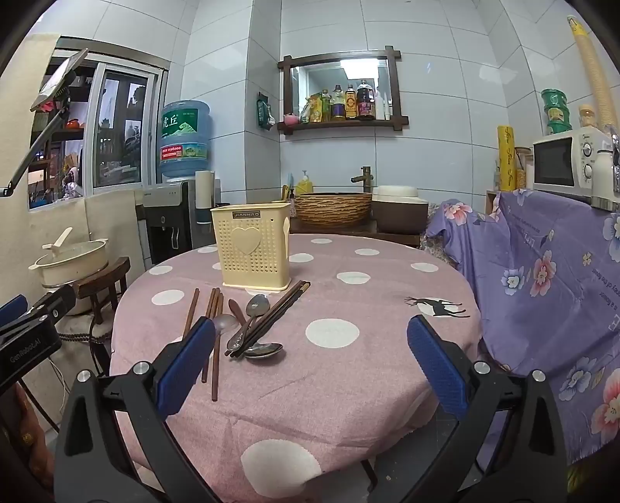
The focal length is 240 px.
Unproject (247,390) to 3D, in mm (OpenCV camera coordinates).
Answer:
(-63, 141, 204)

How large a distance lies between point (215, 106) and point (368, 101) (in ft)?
2.717

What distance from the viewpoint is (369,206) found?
1061 mm

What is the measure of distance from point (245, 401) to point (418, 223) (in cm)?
85.9

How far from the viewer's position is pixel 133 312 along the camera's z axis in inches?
12.95

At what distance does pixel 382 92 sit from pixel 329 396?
4.868ft

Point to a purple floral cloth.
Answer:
(542,278)

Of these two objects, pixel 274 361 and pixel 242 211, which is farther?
pixel 242 211

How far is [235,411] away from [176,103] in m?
1.220

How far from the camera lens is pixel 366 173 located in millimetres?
1222

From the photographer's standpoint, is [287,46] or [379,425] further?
[287,46]

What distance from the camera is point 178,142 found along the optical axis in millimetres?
904

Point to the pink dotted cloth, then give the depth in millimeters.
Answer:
(333,333), 303 millimeters

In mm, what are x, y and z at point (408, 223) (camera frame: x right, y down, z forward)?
(377, -102, 859)

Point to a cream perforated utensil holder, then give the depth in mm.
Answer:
[253, 248], 422 mm

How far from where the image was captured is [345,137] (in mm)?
1287

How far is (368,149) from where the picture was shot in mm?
1269

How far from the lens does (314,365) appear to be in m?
0.243

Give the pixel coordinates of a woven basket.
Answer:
(333, 209)

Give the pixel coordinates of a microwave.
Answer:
[569,163]

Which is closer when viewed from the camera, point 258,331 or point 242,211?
point 258,331

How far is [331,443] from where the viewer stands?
151 millimetres
